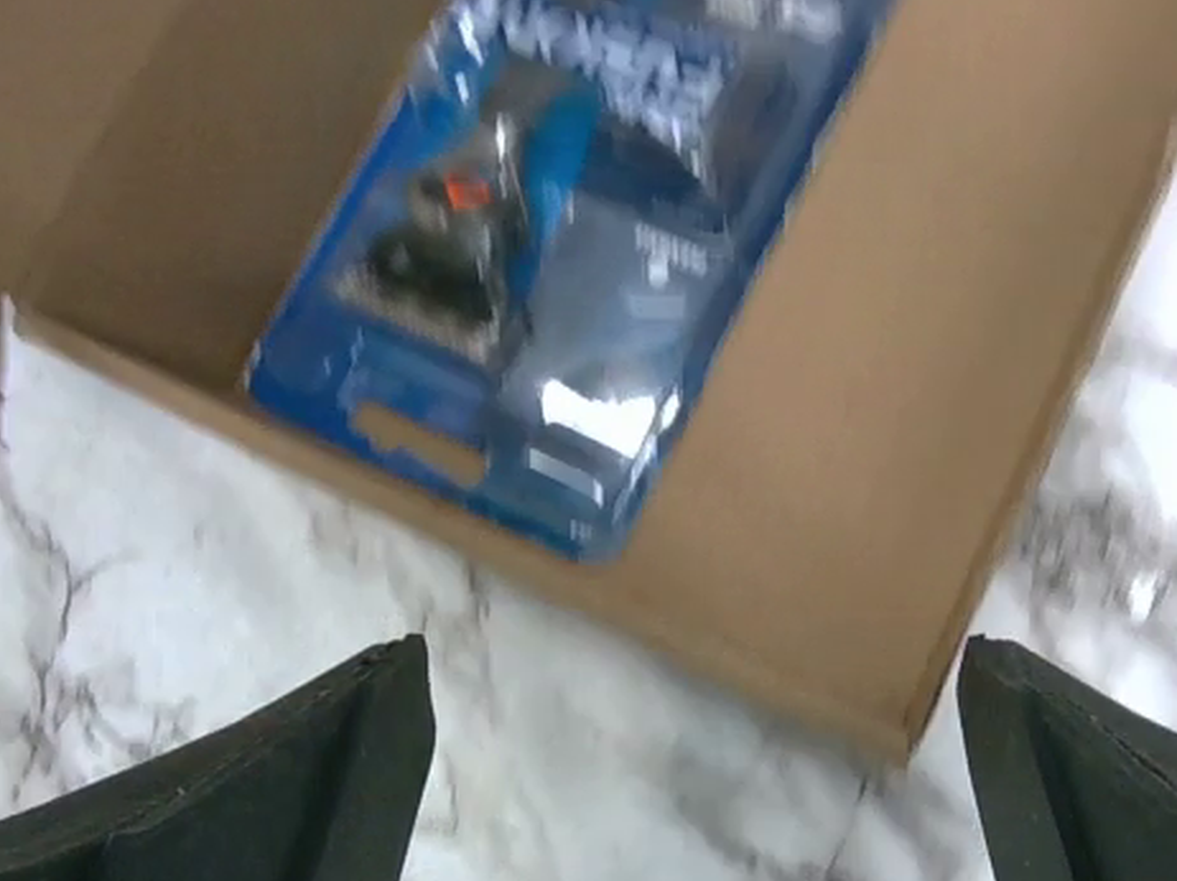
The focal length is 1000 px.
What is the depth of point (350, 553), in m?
0.234
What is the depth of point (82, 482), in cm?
24.2
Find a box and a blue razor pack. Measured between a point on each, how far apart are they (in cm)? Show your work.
Box: pixel (149, 98), depth: about 19.1 cm
Blue razor pack: pixel (528, 273), depth: about 22.9 cm
Offset in the image plane: about 7.1 cm
Depth offset = 22.9 - 19.1 = 3.8 cm
Distance = sqrt(offset in the image plane^2 + depth offset^2) = sqrt(7.1^2 + 3.8^2) = 8.1 cm
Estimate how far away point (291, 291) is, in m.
0.239
